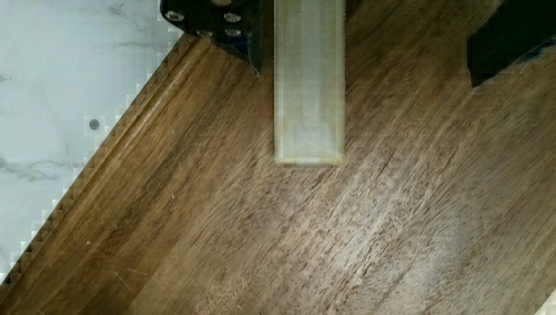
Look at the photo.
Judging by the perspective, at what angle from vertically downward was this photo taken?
about 7°

